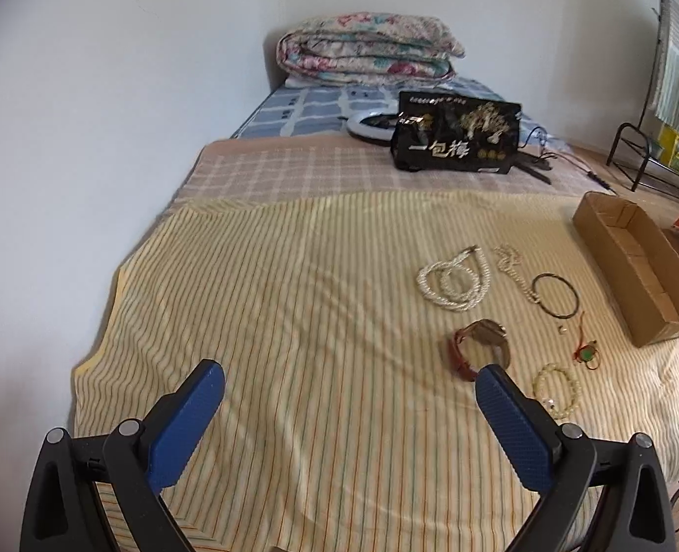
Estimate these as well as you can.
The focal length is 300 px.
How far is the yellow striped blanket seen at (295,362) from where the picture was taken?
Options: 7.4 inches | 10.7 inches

10.7 inches

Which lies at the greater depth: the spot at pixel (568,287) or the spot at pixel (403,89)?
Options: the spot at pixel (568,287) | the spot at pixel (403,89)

the spot at pixel (403,89)

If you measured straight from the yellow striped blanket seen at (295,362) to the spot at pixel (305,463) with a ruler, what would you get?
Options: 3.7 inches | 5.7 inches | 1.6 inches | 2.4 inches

3.7 inches

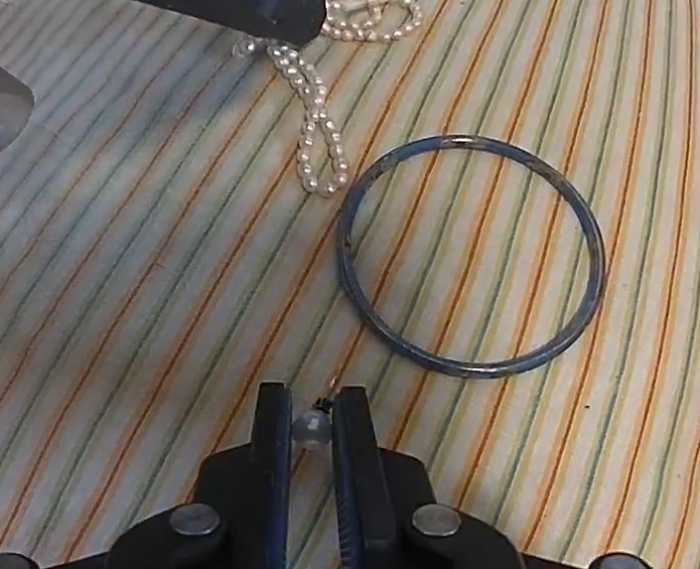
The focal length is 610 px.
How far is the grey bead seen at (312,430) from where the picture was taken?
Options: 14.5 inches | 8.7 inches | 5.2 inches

5.2 inches

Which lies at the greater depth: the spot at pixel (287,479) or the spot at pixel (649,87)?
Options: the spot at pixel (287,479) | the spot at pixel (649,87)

the spot at pixel (649,87)

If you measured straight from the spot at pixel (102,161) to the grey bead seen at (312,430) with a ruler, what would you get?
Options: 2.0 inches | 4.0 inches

4.0 inches

